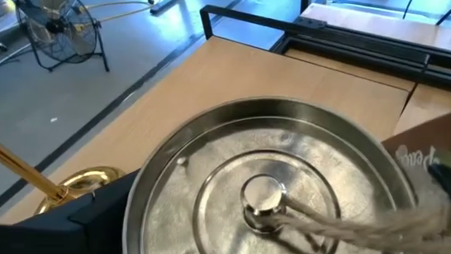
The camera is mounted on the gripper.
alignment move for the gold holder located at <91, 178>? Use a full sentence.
Depth aside, aligning with the gold holder located at <91, 178> needs a move of 11.0 centimeters to the left and 3.9 centimeters down.
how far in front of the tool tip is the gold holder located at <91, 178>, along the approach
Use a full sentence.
The remaining forward travel before the fingers are even with the gold holder located at <91, 178> is 6.0 centimeters.
